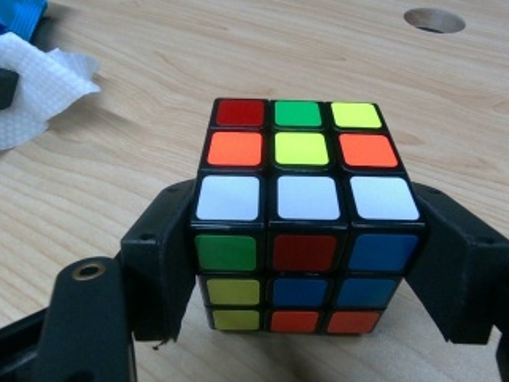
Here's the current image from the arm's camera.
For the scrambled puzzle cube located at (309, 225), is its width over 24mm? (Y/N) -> Y
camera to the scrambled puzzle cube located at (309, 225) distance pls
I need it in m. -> roughly 0.08m
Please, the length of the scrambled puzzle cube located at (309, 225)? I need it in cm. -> roughly 7cm
